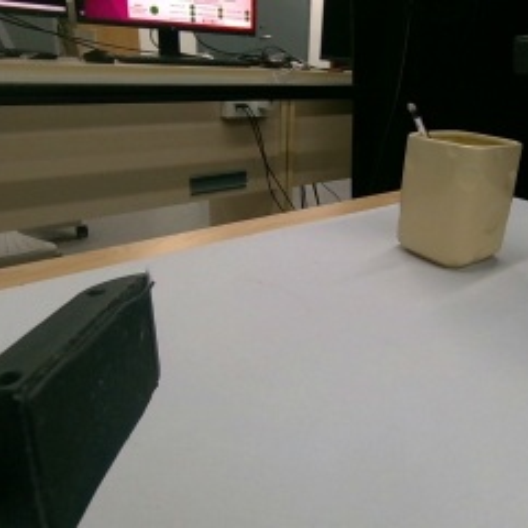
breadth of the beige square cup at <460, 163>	3.9 inches
